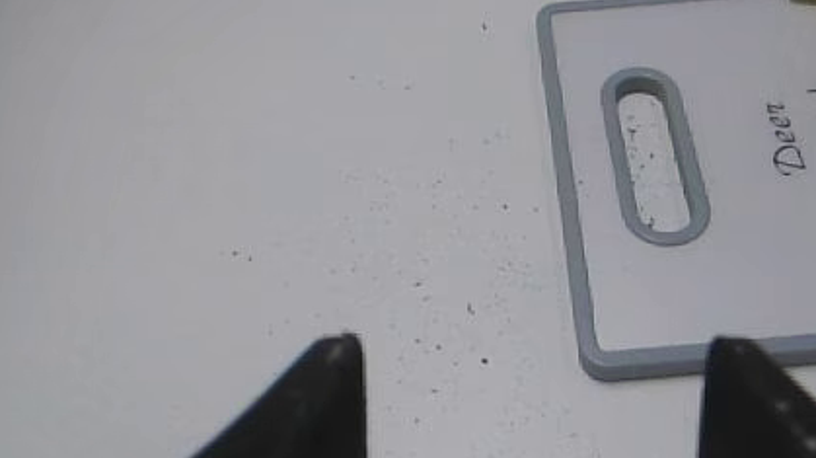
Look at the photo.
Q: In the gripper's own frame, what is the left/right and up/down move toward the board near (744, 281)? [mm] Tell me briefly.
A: Go 95 millimetres to the right and 124 millimetres down.
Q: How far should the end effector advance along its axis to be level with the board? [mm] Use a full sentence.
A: Projected onto the approach axis, the distance from the fingertips to the board comes to 268 millimetres.
